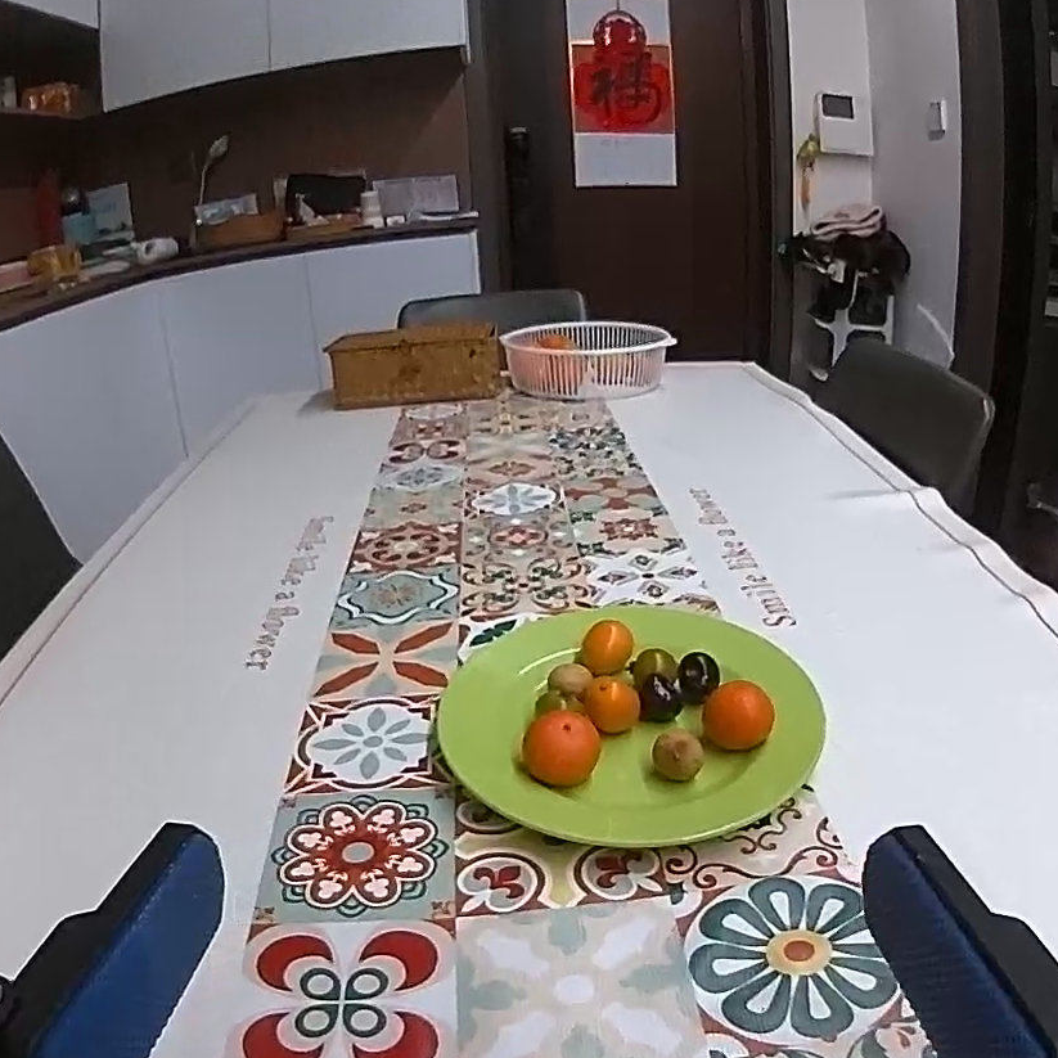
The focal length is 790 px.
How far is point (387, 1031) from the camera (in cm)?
28.9
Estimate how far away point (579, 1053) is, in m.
0.28
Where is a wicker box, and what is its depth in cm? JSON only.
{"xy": [426, 363], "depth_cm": 112.7}
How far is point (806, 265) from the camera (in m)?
2.17
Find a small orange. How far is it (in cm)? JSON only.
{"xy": [741, 711], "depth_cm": 41.4}
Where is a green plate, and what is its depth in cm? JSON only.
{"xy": [626, 804], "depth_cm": 39.9}
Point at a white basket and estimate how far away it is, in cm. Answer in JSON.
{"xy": [604, 358], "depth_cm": 108.9}
